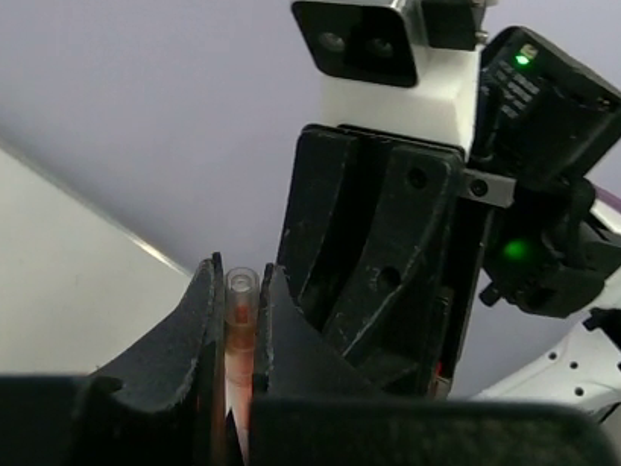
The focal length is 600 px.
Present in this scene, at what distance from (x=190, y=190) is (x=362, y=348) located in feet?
2.120

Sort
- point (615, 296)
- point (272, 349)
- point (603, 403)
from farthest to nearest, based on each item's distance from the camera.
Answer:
point (603, 403) > point (615, 296) > point (272, 349)

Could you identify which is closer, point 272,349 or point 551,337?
point 272,349

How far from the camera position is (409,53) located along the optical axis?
187 millimetres

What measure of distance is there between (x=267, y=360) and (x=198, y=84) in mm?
694

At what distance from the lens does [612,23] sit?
641mm

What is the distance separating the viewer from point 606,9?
0.636 m

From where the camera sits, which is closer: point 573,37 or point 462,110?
point 462,110

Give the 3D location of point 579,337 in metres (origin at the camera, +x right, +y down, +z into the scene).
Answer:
(0.229, 0.089, 0.524)

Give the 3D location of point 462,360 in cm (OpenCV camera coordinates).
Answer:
(21.2, 17.8, 85.4)

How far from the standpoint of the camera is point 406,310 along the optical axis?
202mm

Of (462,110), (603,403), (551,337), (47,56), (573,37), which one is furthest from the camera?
(551,337)

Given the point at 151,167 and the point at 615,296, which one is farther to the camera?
the point at 151,167

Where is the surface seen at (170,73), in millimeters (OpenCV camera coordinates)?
(-177, -202, 736)

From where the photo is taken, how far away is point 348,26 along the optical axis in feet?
0.612

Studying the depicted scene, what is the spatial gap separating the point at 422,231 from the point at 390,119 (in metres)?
0.047

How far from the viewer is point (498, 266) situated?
1.029ft

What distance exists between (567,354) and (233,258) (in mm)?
458

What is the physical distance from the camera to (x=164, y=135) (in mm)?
774

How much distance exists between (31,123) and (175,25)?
0.856 ft

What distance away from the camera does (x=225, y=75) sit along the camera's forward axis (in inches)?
28.61

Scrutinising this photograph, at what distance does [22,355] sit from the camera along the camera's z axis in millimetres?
556

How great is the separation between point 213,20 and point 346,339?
605 millimetres
